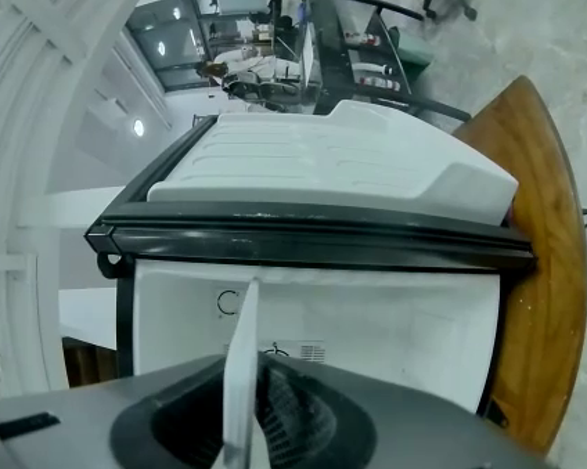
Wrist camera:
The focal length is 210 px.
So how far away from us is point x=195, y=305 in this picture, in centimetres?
I'd estimate 31 centimetres.

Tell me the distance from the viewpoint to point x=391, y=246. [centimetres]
Roughly 16 centimetres.

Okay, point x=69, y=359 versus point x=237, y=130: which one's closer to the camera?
Point x=237, y=130 is the nearer one.

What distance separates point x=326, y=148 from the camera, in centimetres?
Estimated at 31 centimetres.

